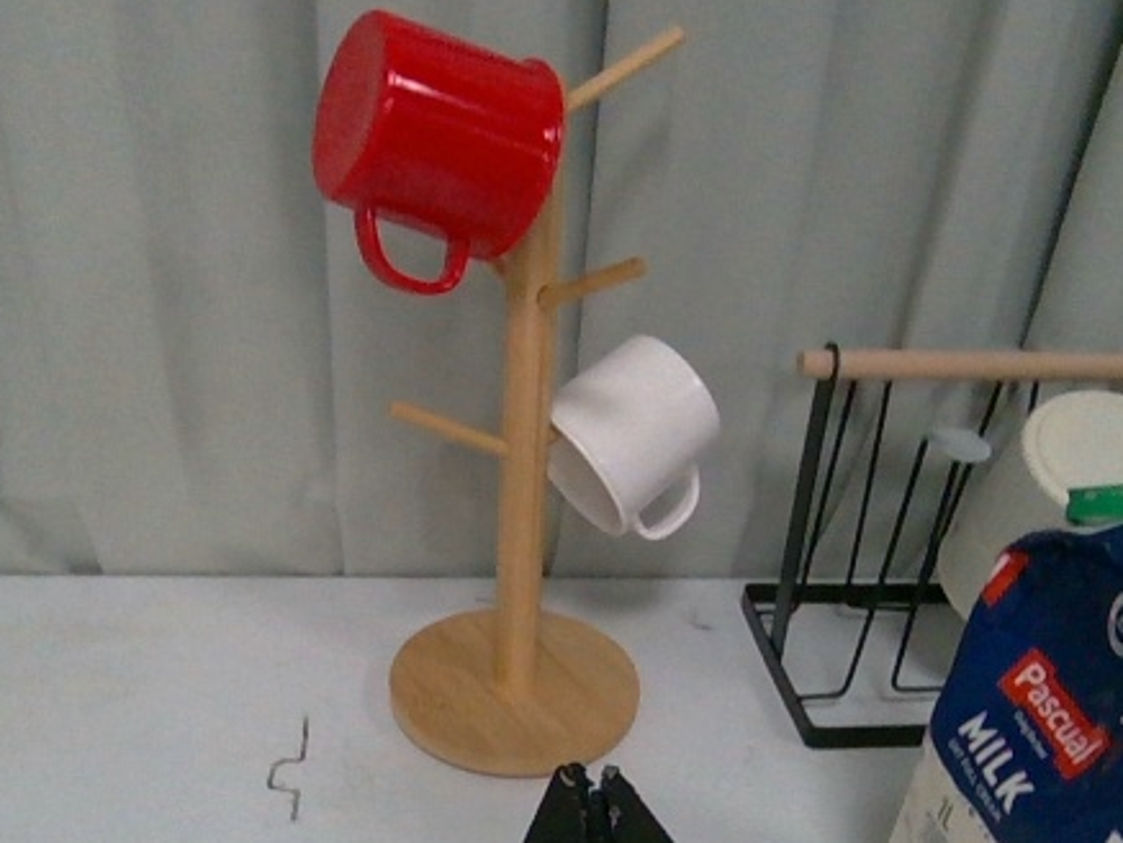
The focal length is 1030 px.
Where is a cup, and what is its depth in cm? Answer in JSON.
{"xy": [638, 420], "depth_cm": 45.4}
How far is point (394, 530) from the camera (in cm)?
59.8
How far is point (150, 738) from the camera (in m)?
0.501
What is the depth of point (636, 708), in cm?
50.7
